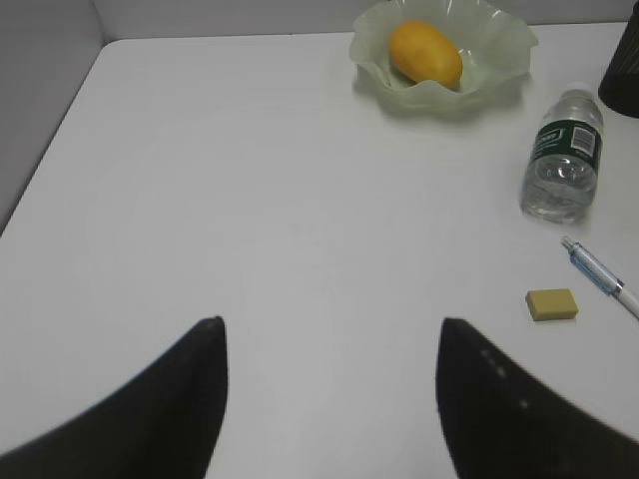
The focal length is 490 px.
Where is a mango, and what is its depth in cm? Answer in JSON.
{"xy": [426, 53], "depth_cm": 55.6}
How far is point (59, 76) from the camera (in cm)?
56.8
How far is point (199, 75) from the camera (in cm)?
62.7
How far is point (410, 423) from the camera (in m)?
0.34
